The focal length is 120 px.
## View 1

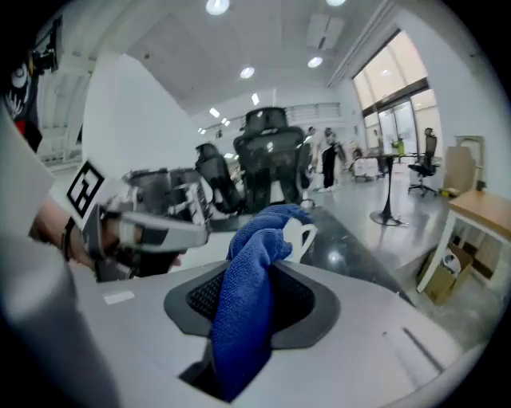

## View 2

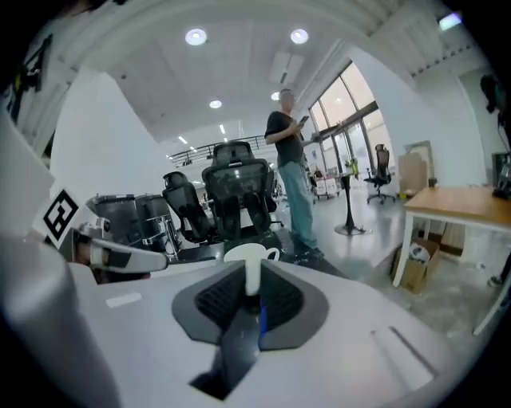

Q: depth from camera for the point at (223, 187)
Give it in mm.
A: 911 mm
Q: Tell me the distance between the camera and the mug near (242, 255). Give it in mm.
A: 226 mm
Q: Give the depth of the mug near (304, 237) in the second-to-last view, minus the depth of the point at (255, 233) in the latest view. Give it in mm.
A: -820 mm
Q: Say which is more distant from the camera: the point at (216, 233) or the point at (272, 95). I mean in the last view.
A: the point at (272, 95)
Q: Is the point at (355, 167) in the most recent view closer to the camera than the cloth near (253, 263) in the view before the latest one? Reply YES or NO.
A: NO
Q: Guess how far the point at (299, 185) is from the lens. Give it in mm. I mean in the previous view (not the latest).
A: 973 mm
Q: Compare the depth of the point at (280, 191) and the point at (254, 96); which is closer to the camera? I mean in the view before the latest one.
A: the point at (280, 191)
